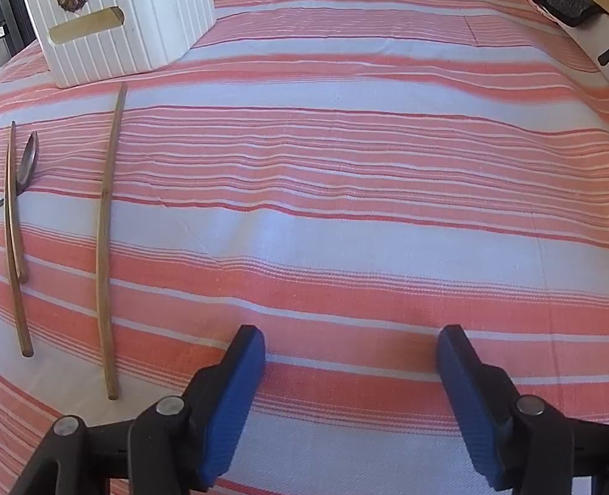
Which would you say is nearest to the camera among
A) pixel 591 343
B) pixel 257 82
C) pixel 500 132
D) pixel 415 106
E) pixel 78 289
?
pixel 591 343

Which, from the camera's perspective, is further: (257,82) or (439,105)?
(257,82)

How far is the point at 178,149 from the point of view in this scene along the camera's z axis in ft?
0.648

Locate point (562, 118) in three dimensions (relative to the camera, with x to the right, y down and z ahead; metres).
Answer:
(0.152, -0.077, 0.175)

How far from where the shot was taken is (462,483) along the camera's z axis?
0.088 metres

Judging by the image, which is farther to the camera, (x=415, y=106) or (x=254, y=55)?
(x=254, y=55)

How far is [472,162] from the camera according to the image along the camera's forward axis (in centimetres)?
16.6

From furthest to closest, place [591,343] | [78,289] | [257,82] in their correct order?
[257,82], [78,289], [591,343]

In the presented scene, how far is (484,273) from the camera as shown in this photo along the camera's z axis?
0.426 feet

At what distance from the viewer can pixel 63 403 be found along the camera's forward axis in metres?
0.115

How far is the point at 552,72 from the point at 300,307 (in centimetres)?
23.5

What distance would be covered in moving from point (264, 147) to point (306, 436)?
0.139 meters

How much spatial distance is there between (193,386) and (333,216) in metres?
0.093

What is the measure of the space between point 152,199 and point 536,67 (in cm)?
26.4

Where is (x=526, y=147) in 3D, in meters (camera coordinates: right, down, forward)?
(0.117, -0.053, 0.168)

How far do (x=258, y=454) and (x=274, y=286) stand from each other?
0.200ft

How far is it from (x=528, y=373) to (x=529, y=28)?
334mm

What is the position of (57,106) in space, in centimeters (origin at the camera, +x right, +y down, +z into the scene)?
(-22.7, -12.1, 26.6)

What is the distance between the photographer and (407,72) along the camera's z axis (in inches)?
8.75

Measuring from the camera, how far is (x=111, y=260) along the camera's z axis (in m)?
0.155

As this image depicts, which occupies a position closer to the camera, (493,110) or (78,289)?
(78,289)

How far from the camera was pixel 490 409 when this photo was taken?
0.231 ft

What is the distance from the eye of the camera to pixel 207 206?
168 mm
